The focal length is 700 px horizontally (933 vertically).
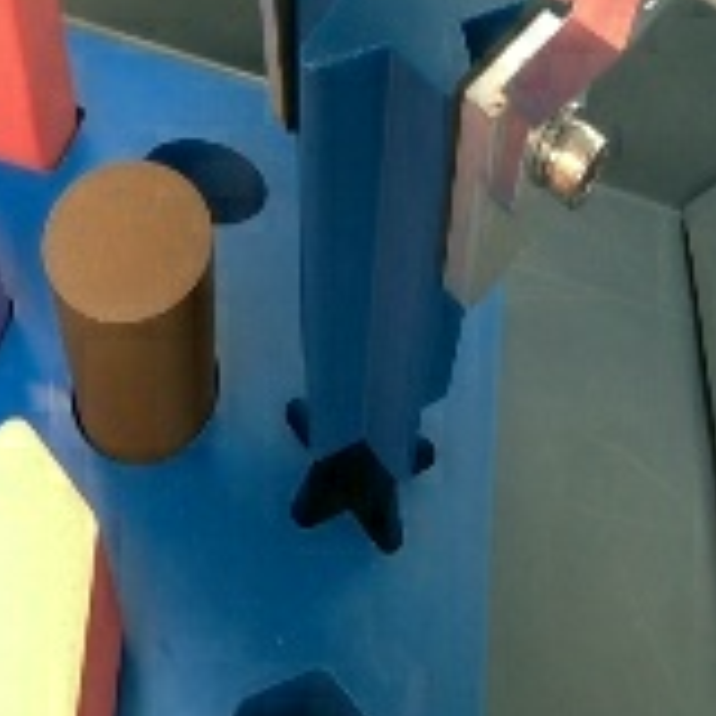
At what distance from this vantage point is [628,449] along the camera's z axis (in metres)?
0.29

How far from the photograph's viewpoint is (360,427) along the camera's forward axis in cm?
18.6

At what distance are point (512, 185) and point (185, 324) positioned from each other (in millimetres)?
92

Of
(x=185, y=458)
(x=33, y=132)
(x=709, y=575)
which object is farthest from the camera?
(x=709, y=575)

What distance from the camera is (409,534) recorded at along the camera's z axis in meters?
0.20

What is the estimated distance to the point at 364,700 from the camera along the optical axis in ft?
0.59

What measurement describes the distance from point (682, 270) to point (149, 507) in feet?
0.87

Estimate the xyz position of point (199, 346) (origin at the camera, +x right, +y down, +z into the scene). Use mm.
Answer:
(-41, -2, 183)

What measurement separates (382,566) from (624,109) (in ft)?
0.75

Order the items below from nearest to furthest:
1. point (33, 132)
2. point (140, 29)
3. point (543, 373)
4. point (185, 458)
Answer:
point (185, 458) → point (33, 132) → point (543, 373) → point (140, 29)

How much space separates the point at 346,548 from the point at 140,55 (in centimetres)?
17.3

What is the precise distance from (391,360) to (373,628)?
60 millimetres

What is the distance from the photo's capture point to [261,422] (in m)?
0.21

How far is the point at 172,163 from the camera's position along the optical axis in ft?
0.86

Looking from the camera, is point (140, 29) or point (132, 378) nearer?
point (132, 378)

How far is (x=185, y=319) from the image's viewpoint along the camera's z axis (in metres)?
0.17

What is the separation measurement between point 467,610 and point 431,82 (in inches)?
4.76

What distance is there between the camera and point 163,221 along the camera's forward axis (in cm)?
17.3

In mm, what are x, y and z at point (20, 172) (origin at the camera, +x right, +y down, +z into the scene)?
(-118, -49, 240)

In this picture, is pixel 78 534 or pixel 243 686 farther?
pixel 243 686

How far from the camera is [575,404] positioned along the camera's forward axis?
11.55 inches

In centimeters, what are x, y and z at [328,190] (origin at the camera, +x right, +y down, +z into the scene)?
(-0.5, -2.4, 13.1)

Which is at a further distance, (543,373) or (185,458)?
(543,373)
